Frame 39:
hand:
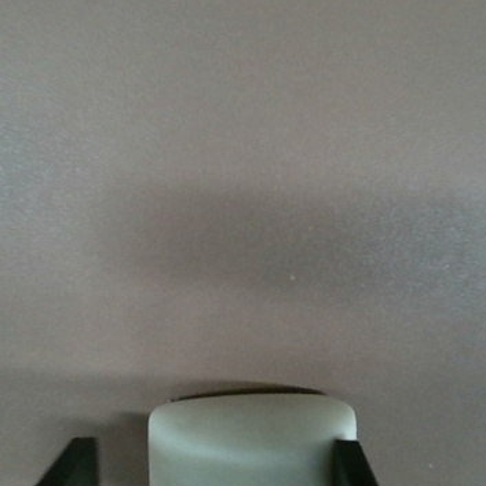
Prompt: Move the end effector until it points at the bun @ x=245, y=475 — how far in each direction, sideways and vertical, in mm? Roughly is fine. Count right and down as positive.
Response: 10, -12

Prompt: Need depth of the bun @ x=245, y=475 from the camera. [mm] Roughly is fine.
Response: 142

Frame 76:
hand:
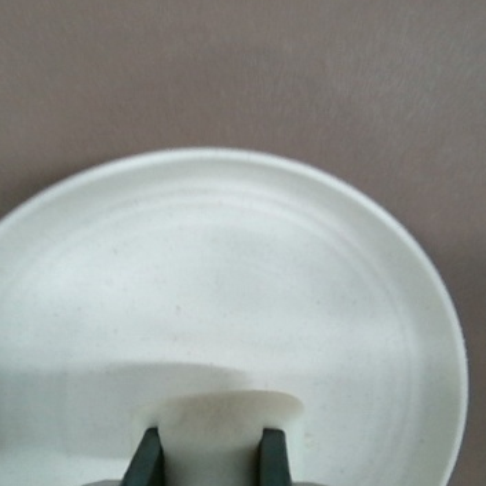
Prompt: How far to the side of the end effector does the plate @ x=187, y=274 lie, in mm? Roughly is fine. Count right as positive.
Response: -10

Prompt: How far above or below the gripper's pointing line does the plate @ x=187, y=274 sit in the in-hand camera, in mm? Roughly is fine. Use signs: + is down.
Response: -62

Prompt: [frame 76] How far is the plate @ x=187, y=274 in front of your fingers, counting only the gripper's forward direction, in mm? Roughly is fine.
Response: 27

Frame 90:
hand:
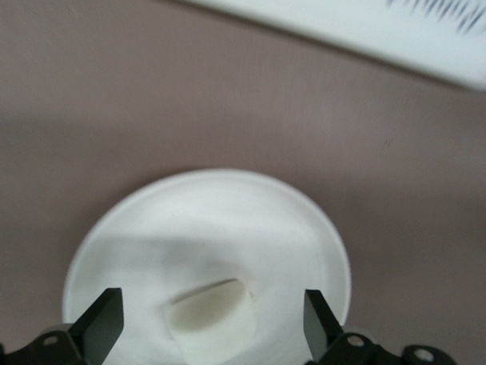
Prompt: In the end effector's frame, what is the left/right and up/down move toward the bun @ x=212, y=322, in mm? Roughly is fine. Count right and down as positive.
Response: -4, 31

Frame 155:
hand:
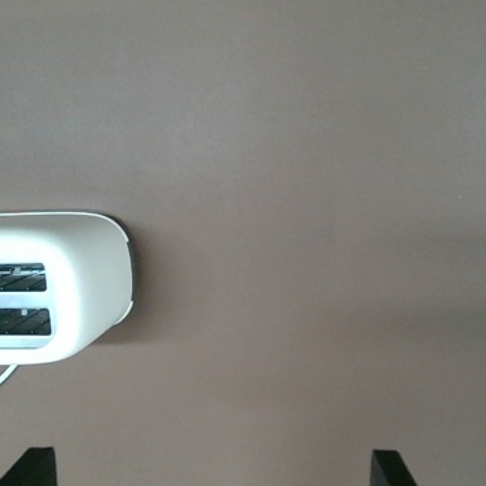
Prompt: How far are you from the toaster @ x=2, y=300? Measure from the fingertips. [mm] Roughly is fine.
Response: 414

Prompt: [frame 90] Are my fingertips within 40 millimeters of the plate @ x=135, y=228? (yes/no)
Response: no

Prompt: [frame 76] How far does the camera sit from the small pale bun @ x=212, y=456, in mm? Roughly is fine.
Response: 152

